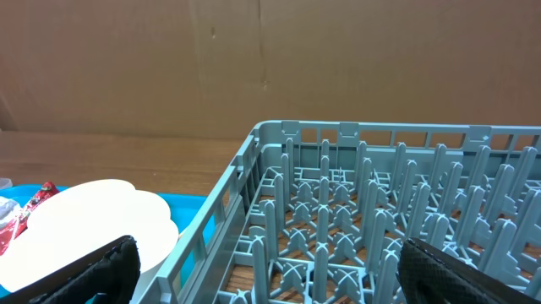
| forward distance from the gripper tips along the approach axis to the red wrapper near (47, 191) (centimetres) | 26.7 |
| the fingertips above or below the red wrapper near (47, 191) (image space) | below |
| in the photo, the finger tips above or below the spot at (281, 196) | below |
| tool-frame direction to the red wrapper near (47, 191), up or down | down |
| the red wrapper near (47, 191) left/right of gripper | left |
